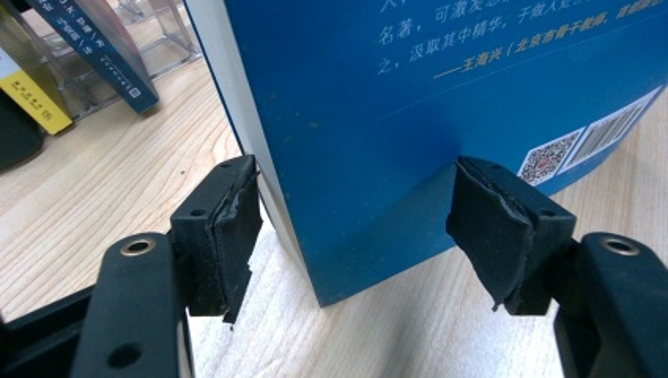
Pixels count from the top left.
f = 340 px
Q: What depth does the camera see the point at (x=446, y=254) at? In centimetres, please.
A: 14.3 centimetres
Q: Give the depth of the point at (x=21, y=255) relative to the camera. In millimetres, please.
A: 161 millimetres
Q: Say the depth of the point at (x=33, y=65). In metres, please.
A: 0.211 metres
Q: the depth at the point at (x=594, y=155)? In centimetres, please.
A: 14.9 centimetres
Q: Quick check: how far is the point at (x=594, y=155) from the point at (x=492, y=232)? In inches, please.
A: 4.1 inches
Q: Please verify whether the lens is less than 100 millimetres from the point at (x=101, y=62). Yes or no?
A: no
